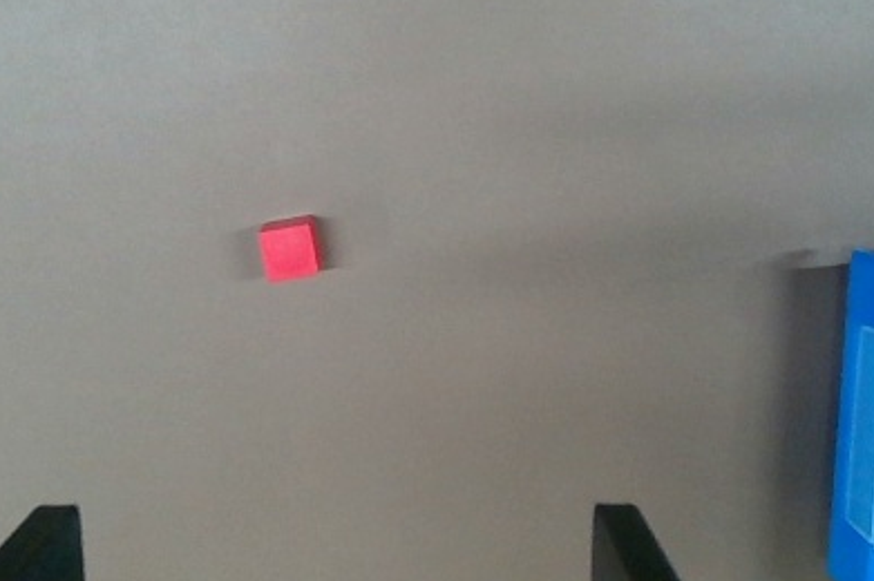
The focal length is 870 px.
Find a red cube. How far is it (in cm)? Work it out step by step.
Location: (289, 242)
Edges: (286, 219), (295, 279)
Apparent size = sqrt((295 - 286)^2 + (279 - 219)^2) = 61 px
Physical size ≈ 4.0 cm
Depth = focal length * physical size / apparent size = 870 * 4.0 / 61 = 57.0 cm
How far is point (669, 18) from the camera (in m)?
0.571
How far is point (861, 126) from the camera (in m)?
0.582
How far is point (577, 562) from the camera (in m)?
0.654
